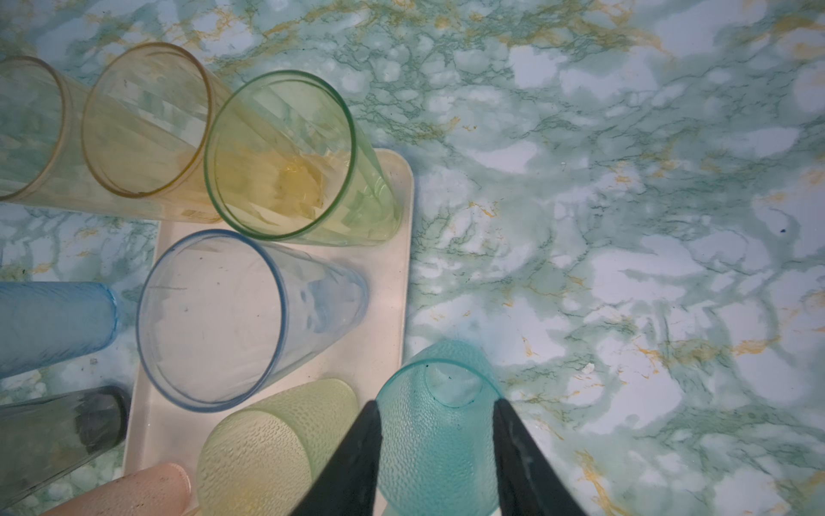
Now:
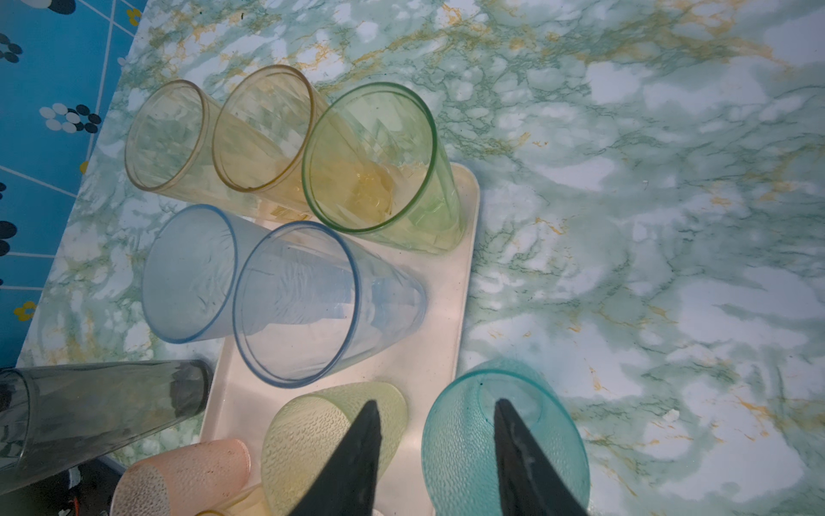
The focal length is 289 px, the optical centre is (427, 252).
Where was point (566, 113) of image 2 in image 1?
[492, 97]
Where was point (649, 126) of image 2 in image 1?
[565, 110]
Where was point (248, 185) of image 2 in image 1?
[139, 188]
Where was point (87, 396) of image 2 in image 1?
out of view
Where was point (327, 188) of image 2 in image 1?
[241, 187]
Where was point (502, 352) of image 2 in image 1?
[444, 333]
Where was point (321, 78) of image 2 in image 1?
[227, 51]
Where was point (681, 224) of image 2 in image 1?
[593, 201]
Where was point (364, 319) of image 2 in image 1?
[294, 329]
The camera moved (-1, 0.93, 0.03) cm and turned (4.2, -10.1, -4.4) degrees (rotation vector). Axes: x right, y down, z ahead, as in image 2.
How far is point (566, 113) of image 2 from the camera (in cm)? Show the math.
Match in image 1: (492, 97)
Lens distortion: small, but non-square pixels can throw off triangulation
Depth by eye ≈ 27.7 cm
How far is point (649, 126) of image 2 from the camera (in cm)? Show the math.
Match in image 1: (565, 110)
Lens distortion: small, but non-square pixels can throw off triangulation
Depth by eye ≈ 25.5 cm
